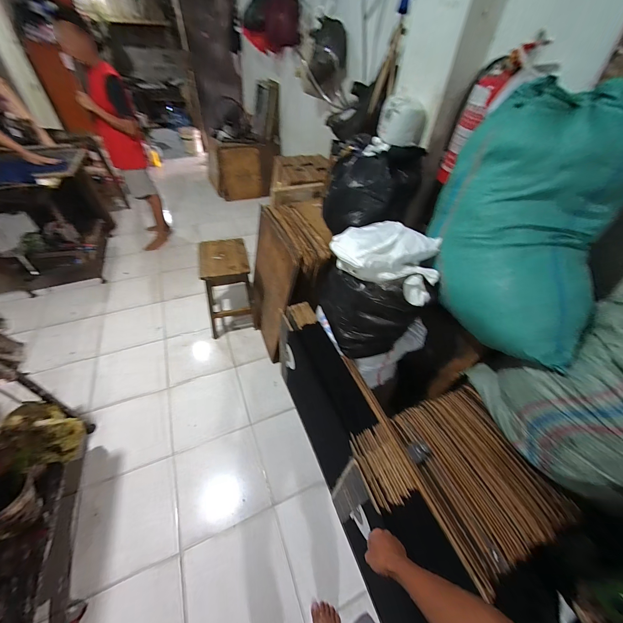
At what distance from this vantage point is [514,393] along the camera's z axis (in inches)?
32.92

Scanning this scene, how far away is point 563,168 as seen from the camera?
692 millimetres

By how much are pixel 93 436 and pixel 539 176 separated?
216.0cm

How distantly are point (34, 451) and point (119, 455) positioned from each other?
376mm

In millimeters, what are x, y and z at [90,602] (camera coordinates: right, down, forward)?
(-835, 1099, 1004)

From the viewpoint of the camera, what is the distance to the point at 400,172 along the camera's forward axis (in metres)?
1.15

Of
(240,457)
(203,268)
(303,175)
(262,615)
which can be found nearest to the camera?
(262,615)

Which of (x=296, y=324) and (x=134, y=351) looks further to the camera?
(x=134, y=351)

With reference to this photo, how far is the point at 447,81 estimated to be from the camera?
108.7 cm

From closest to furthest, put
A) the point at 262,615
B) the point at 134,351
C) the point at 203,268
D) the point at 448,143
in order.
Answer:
the point at 262,615 → the point at 448,143 → the point at 203,268 → the point at 134,351

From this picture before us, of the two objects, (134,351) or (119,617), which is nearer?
(119,617)

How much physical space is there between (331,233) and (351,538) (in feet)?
4.57

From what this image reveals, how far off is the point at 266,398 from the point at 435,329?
40.23 inches

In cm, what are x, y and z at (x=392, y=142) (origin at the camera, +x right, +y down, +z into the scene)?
(38.2, -80.1, 126.1)

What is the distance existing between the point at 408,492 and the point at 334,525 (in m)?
0.62

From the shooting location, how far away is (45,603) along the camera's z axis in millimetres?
1005

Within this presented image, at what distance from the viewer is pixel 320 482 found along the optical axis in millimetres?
1291

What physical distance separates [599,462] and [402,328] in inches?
24.53

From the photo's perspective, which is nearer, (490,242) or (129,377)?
(490,242)

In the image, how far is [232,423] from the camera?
1.50m

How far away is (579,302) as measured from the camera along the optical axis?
762 millimetres

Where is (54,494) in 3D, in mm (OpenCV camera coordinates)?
(-1063, 757, 1100)

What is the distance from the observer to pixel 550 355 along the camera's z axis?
75.2 centimetres
